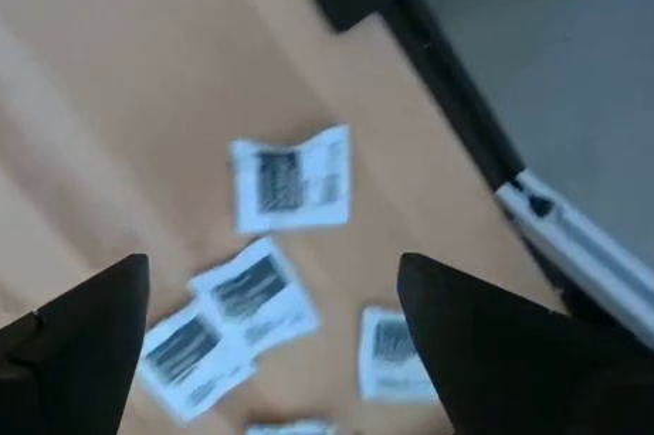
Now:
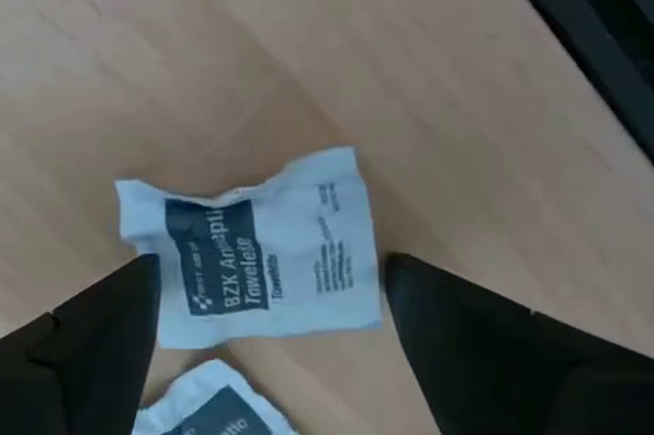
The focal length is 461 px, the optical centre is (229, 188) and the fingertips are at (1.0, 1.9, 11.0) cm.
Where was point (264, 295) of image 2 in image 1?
[297, 202]
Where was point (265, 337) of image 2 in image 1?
[294, 227]
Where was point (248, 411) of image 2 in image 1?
[278, 270]
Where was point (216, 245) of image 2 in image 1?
[277, 175]
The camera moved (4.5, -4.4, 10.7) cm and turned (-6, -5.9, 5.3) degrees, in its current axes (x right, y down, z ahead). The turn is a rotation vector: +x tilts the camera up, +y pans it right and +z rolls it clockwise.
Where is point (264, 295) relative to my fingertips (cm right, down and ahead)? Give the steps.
Same point in image 1: (297, 202)
Lens distortion: small
Corrected for the turn = (297, 202) rotated by (6, 5.9, -5.3) degrees = (345, 145)
Parallax in y = 145 − 295 = -150 px
Pixels from centre = 145 − 188 = -43 px
Depth = (focal length × move down − pixels from centre × move ahead) ÷ parallax = (461 × (-4.4) − (-43) × 10.7) ÷ (-150) = (-2028.4 − (-460.1)) ÷ (-150) = -1568.3 ÷ (-150) = 10.5 cm
Right of the camera = (x − centre x) × depth ÷ focal length = (264 − 229) × 10.5 ÷ 461 = 0.8 cm
Down from the camera = (y − centre y) × depth ÷ focal length = (295 − 188) × 10.5 ÷ 461 = 2.4 cm
Offset = (right, down, depth) − fingertips = (0.8, 2.4, 10.5) − (1.0, 1.9, 11.0) = (-0.2, 0.5, -0.5) cm
Between the fingers? yes
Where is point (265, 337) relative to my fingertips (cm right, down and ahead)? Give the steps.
Same point in image 1: (294, 227)
Lens distortion: small
Corrected for the turn = (294, 227) rotated by (6, 5.9, -5.3) degrees = (344, 170)
Parallax in y = 170 − 337 = -167 px
Pixels from centre = 170 − 188 = -18 px
Depth = (focal length × move down − pixels from centre × move ahead) ÷ parallax = (461 × (-4.4) − (-18) × 10.7) ÷ (-167) = (-2028.4 − (-192.6)) ÷ (-167) = -1835.8 ÷ (-167) = 11.0 cm
Right of the camera = (x − centre x) × depth ÷ focal length = (265 − 229) × 11.0 ÷ 461 = 0.9 cm
Down from the camera = (y − centre y) × depth ÷ focal length = (337 − 188) × 11.0 ÷ 461 = 3.6 cm
Offset = (right, down, depth) − fingertips = (0.9, 3.6, 11.0) − (1.0, 1.9, 11.0) = (-0.1, 1.7, 0.0) cm
Between the fingers? maybe
